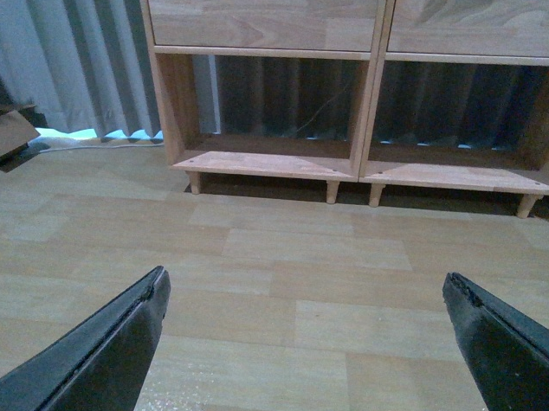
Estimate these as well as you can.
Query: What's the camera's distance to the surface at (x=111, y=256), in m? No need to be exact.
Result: It's 0.89m away.
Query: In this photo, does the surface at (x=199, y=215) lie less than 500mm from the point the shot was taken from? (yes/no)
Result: no
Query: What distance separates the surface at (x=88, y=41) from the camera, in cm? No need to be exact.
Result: The camera is 138cm from the surface at (x=88, y=41).
